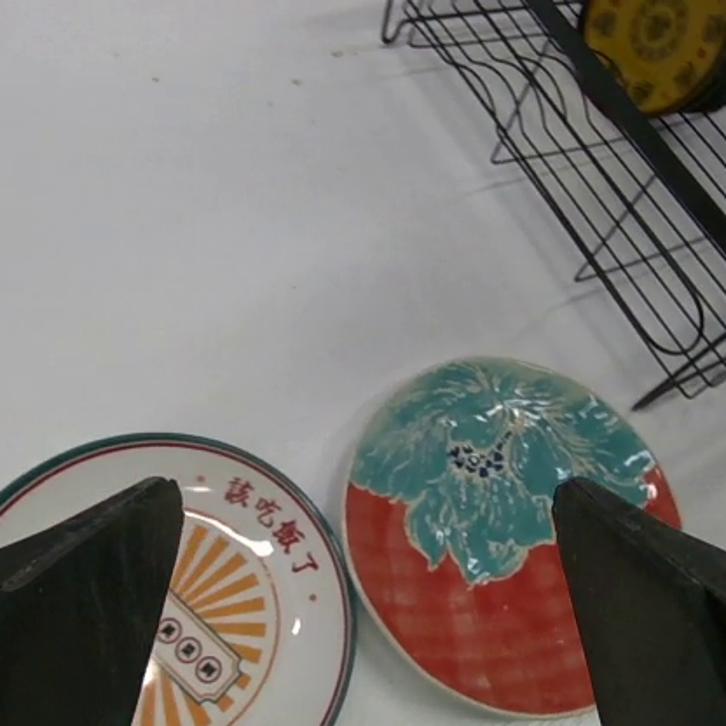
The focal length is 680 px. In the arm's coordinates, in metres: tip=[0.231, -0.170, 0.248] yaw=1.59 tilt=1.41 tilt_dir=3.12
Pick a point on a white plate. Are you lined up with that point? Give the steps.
White plate: at (246, 674)
Going straight down, the gripper lands at: (271, 664)
Gap right in the image ≈ -0.011 m
Gap up in the image ≈ -0.006 m
Image right, in the arm's axes = (cos(yaw), sin(yaw)) = (cos(1.59), sin(1.59)) = (-0.019, 1.000)
Image up, in the arm's axes = (-sin(yaw), cos(yaw)) = (-1.000, -0.019)
Move = gap right × image right + gap up × image up = -0.011 × (-0.019, 1.000) + (-0.006) × (-1.000, -0.019) = (0.006, -0.011) m
New position = tip + move = (0.231, -0.170) + (0.006, -0.011) = (0.237, -0.181) m
Length of the move = √(0.006² + (-0.011)²) = 0.013 m
Lined up (within 0.02 m)? 0.013 < 0.02, so yes
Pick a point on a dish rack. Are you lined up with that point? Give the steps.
Dish rack: at (725, 226)
Going straight down, the gripper lands at: (271, 664)
Gap right in the image ≈ 0.211 m
Gap up in the image ≈ 0.206 m
Image right, in the arm's axes = (cos(yaw), sin(yaw)) = (cos(1.59), sin(1.59)) = (-0.019, 1.000)
Image up, in the arm's axes = (-sin(yaw), cos(yaw)) = (-1.000, -0.019)
Move = gap right × image right + gap up × image up = 0.211 × (-0.019, 1.000) + 0.206 × (-1.000, -0.019) = (-0.210, 0.207) m
New position = tip + move = (0.231, -0.170) + (-0.210, 0.207) = (0.021, 0.037) m
Length of the move = √((-0.210)² + 0.207²) = 0.295 m
Lined up (within 0.02 m)? 0.295 ≥ 0.02, so no
